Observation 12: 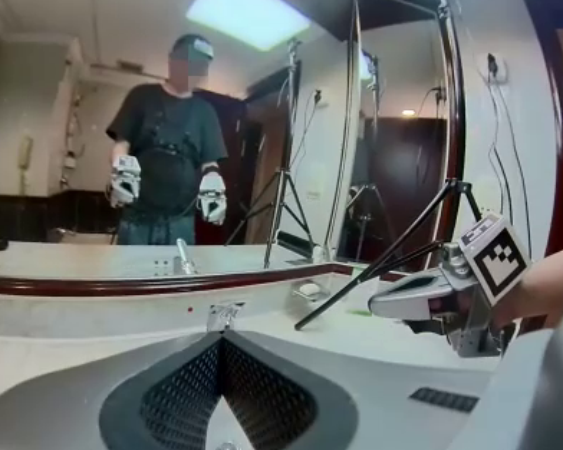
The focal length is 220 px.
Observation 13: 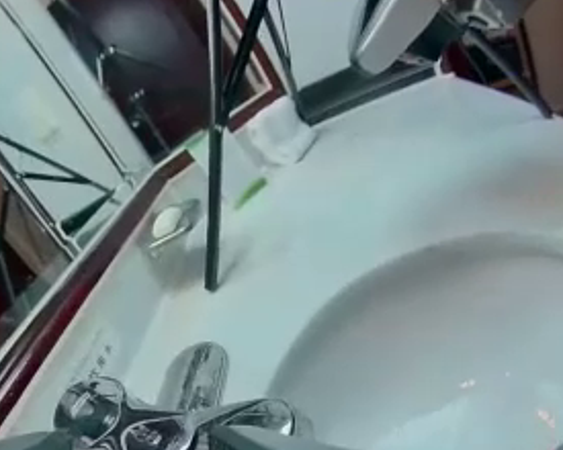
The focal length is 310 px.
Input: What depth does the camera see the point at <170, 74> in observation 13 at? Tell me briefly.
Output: Roughly 75.6 centimetres.
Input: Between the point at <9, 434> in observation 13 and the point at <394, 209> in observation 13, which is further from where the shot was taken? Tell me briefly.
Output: I'd go with the point at <394, 209> in observation 13.
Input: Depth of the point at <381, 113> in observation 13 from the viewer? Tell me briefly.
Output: 66.3 centimetres.
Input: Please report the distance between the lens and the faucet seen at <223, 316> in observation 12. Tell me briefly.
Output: It's about 36.2 centimetres away.
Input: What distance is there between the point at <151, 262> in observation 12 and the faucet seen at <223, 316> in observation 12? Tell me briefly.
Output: My estimate is 53.8 centimetres.
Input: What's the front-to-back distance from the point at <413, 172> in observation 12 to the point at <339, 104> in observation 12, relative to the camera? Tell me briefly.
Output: Around 15.7 centimetres deeper.
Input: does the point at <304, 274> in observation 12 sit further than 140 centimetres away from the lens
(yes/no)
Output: No.
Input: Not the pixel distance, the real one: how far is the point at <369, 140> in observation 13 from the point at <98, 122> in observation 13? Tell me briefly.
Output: Around 65.8 centimetres, point to point.
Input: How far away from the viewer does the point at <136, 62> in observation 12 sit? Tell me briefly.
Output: 131.6 centimetres or so.
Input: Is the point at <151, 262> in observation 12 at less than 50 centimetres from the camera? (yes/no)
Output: No.
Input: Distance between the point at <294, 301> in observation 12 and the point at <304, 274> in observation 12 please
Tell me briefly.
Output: About 8.5 centimetres.
